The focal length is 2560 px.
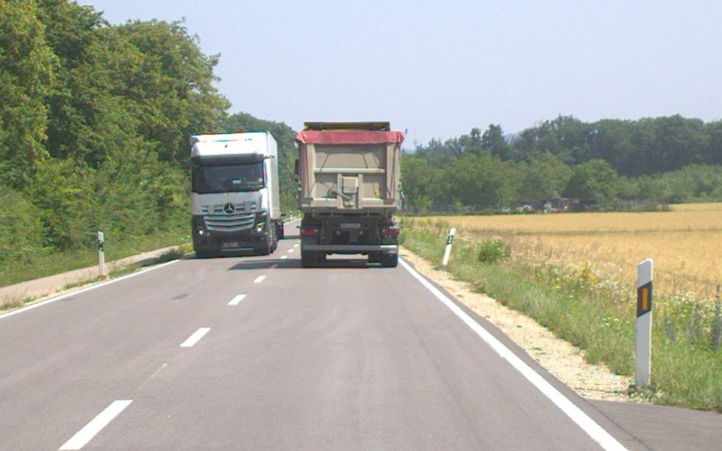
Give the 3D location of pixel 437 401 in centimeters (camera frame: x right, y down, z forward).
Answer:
(59, 136, 1990)

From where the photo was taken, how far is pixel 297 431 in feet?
56.7

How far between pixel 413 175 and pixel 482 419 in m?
44.2

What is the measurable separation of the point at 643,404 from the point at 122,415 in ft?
13.3

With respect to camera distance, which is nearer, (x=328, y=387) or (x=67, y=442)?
(x=67, y=442)

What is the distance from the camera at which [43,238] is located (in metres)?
77.4

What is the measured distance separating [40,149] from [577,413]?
59.5 meters

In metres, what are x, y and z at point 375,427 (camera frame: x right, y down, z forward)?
(0.10, 1.38, 17.63)

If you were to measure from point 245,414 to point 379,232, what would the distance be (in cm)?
4473

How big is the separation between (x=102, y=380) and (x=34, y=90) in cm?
5487

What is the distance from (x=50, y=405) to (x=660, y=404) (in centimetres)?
469

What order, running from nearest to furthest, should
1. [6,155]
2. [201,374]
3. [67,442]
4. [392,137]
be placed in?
[67,442] < [201,374] < [392,137] < [6,155]

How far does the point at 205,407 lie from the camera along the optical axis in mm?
19190

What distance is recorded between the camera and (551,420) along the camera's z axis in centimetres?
1811

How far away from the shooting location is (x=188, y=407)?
1921 cm

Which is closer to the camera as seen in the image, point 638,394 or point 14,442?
point 14,442

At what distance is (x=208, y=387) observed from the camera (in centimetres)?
2110

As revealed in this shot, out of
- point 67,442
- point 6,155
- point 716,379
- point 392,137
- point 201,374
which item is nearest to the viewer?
point 67,442

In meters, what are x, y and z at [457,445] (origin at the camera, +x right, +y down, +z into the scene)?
(0.62, 1.40, 16.49)

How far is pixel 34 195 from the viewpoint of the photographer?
74352 mm

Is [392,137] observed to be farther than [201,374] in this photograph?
Yes

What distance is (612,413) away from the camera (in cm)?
1857

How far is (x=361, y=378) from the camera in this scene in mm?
22238
